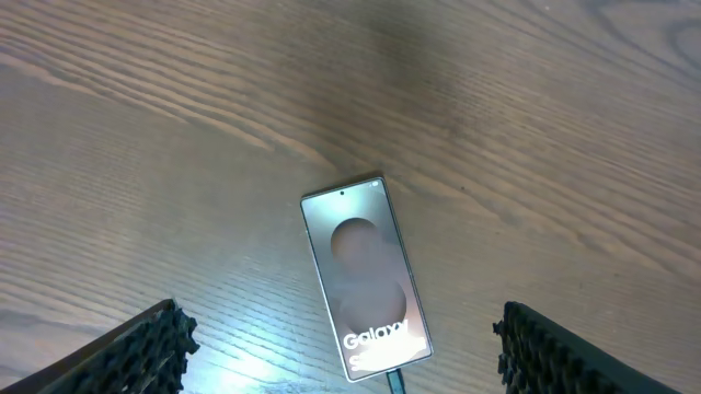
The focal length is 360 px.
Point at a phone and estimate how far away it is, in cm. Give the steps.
Pixel: (366, 278)
Opposite edges: (340, 188), (391, 369)
Size in pixels = √((391 - 340)² + (369 - 188)²) = 188 px
True size ≈ 16.2 cm
Depth = focal length · true size / size in pixels = 360 · 16.2 / 188 = 31.0 cm
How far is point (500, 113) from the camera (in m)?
0.349
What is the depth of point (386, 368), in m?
0.304
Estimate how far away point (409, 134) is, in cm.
33.7
